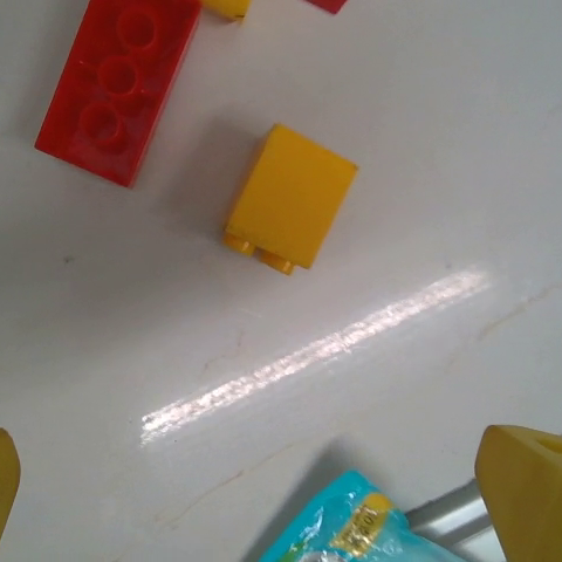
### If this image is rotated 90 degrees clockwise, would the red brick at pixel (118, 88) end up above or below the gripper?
Above.

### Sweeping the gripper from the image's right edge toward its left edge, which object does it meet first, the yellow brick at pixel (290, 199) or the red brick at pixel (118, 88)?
The yellow brick.

